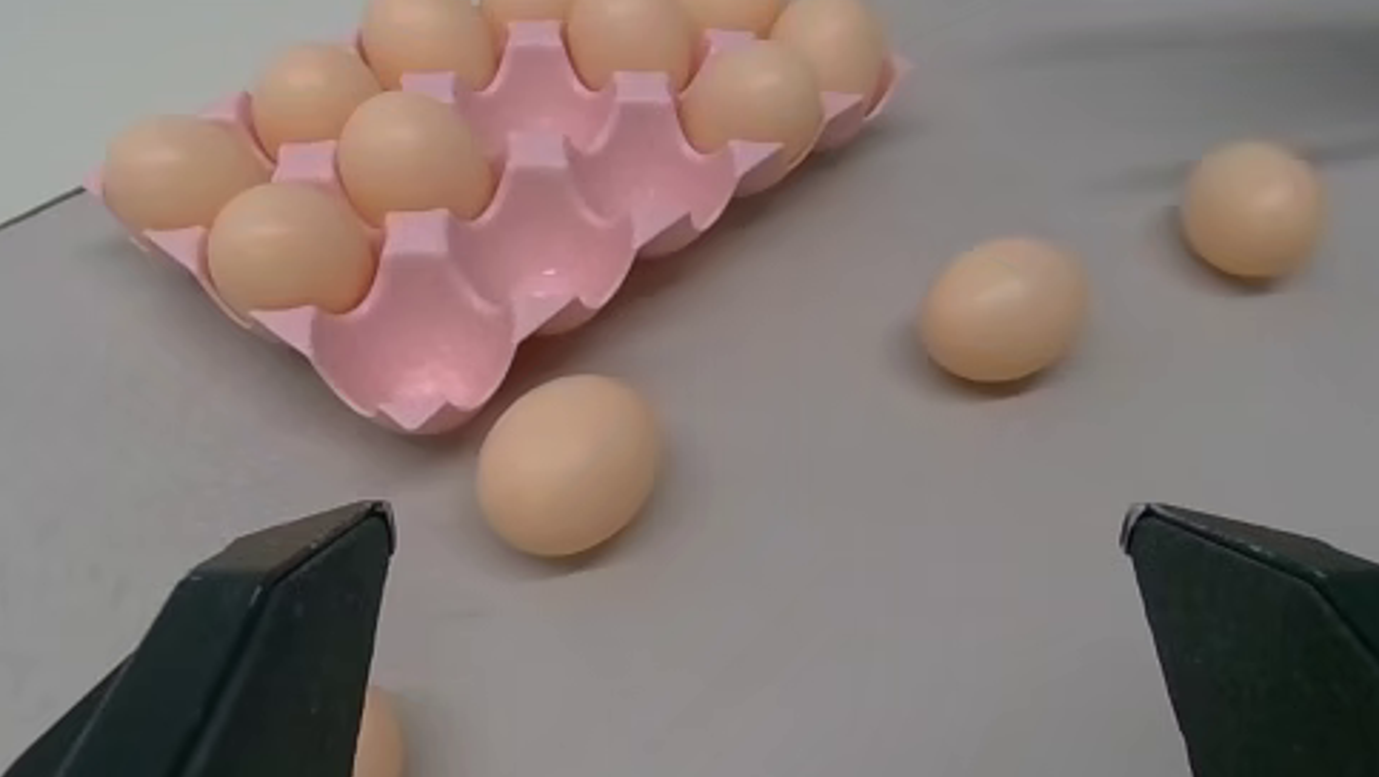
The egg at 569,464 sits 24 centimetres from the camera.
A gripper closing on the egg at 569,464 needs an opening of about 4 centimetres.
